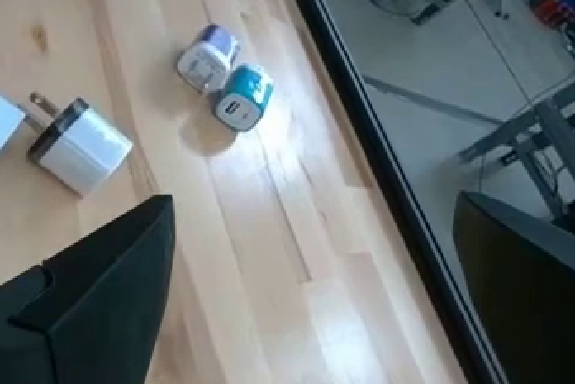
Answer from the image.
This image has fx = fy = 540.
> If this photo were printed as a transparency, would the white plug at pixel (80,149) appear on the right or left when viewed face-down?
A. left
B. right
B
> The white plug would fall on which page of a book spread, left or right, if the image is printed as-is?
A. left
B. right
A
